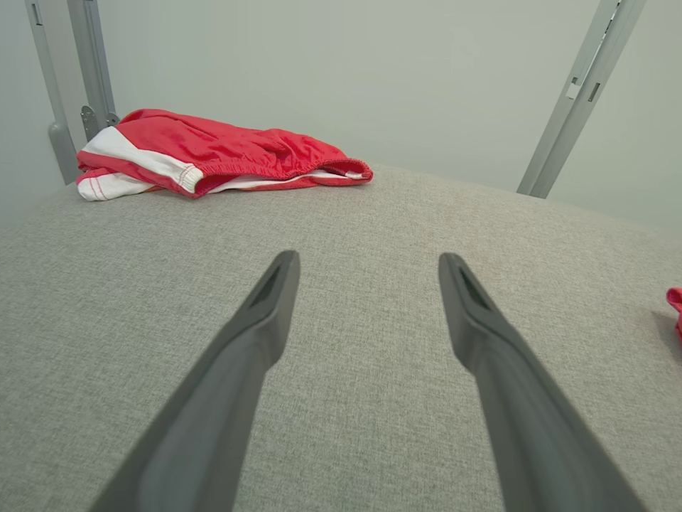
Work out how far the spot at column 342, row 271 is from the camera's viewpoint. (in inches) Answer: 10.6 inches
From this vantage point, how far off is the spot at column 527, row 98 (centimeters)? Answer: 65.2 centimeters
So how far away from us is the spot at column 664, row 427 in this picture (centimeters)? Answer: 19.8 centimeters
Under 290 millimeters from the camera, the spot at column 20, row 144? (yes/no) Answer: No
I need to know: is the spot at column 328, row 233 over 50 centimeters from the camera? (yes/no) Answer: No
